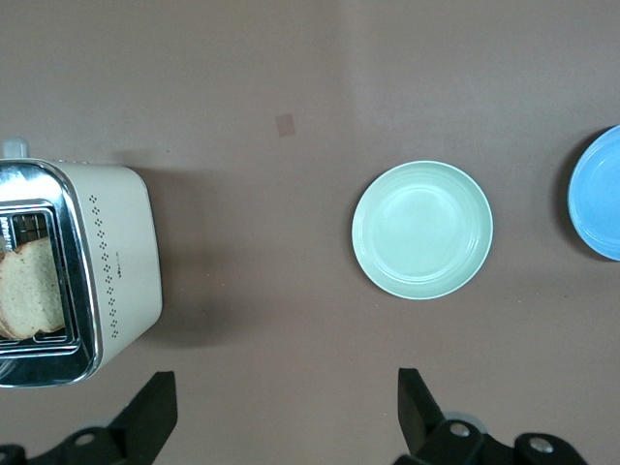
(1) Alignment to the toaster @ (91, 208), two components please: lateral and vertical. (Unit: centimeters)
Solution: left: 23.3, up: 7.1
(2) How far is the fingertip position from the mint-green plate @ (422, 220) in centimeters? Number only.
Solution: 42.7
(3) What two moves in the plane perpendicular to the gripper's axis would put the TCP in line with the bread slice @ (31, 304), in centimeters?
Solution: left: 28.4, down: 2.9
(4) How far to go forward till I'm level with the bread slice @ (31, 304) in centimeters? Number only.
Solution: 22.2
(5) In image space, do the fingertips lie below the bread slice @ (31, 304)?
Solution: yes
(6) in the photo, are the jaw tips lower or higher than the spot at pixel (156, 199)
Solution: lower
